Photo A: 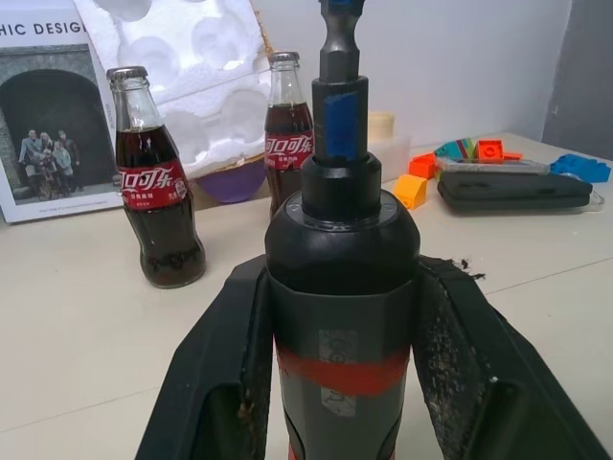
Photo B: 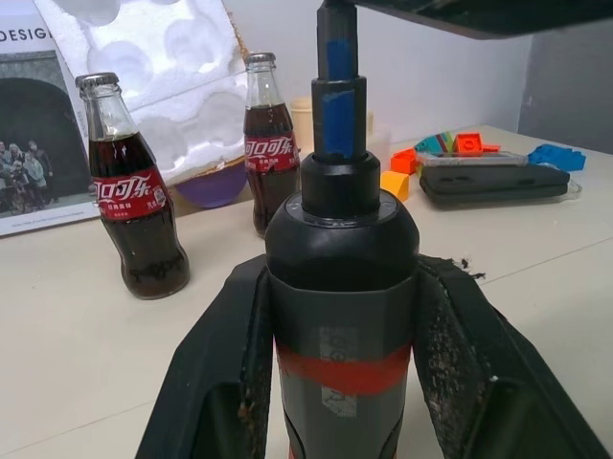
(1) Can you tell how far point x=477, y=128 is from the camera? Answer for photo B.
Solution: 29.2in
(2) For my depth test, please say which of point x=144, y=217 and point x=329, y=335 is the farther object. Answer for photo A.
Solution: point x=144, y=217
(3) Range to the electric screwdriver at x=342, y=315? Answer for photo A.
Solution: 3.0in
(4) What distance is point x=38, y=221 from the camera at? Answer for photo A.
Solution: 18.8in
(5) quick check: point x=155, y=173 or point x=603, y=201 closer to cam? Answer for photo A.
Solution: point x=155, y=173
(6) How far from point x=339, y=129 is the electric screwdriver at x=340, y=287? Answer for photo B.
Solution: 1.2in
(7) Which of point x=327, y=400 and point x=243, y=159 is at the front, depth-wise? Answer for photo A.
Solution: point x=327, y=400
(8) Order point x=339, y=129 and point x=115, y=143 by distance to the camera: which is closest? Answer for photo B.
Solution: point x=339, y=129
